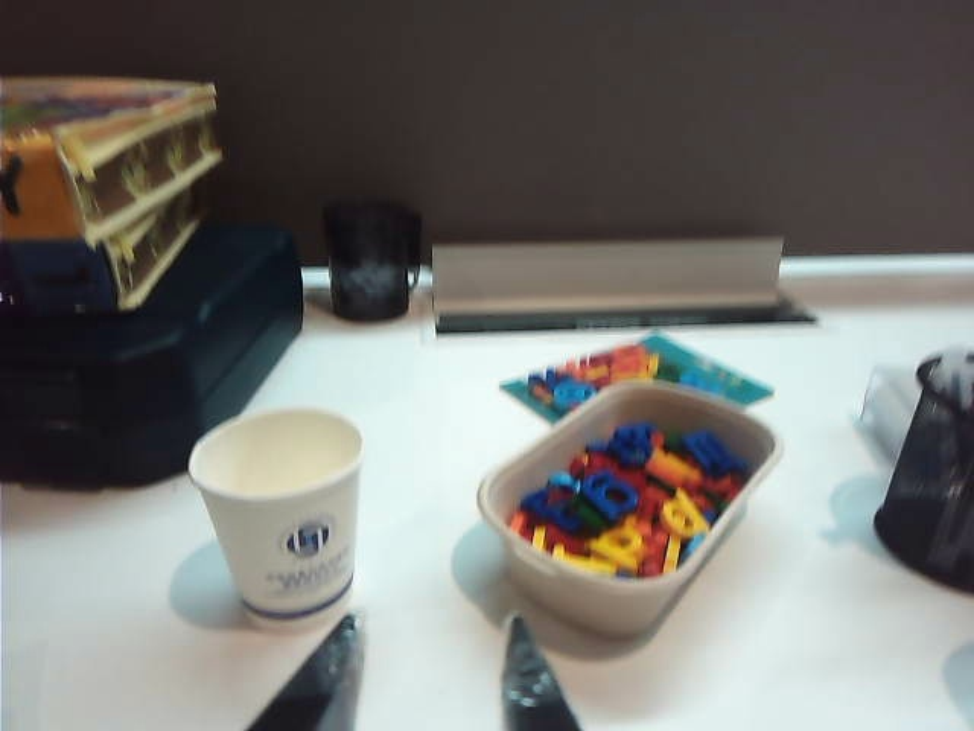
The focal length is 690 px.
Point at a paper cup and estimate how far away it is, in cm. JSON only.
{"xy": [283, 517], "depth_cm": 28.8}
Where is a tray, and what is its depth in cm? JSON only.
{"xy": [527, 510], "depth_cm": 36.8}
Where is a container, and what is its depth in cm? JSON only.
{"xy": [932, 471], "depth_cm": 36.1}
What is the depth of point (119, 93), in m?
0.547
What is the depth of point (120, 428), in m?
0.401
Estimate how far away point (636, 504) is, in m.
0.367
